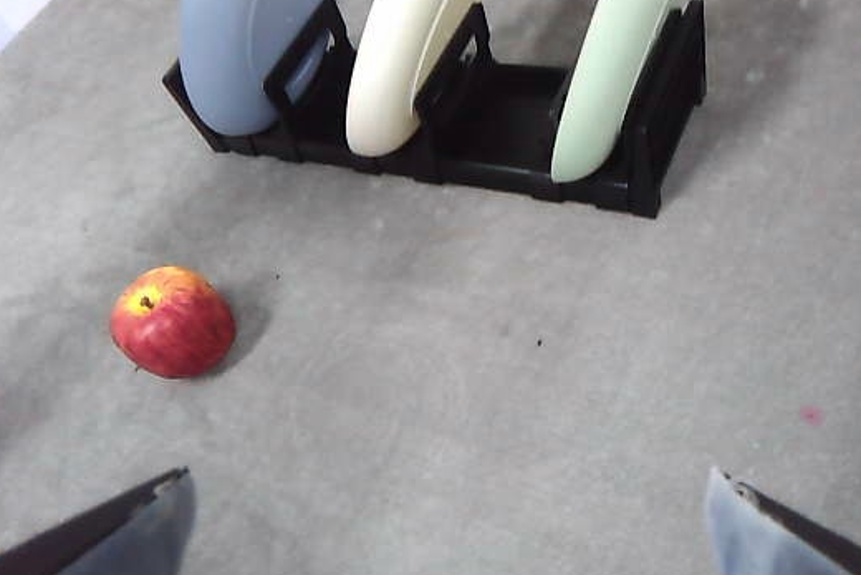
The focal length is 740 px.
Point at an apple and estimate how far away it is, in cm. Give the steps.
Location: (169, 320)
Opposite edges: (132, 283), (214, 365)
Span in pixels = √((214 - 132)² + (365 - 283)²) = 116 px
Physical span ≈ 7.6 cm
Distance = focal length × physical span / span in pixels = 740 × 7.6 / 116 = 48.5 cm
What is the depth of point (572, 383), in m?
0.45
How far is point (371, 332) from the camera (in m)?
0.51
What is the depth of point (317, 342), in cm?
51.5
